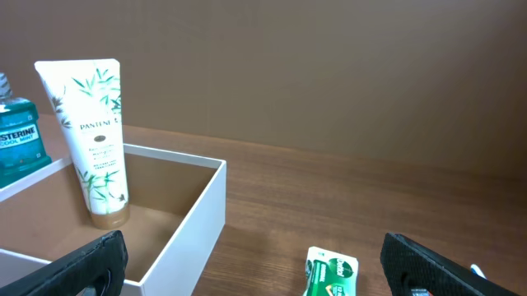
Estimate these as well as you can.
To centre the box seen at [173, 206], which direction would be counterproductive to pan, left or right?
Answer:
Right.
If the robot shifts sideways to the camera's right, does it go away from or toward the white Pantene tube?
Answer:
Away from.
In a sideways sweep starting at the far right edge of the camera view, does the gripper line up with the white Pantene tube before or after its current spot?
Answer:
After.
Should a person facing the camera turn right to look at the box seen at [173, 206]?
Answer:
Yes.
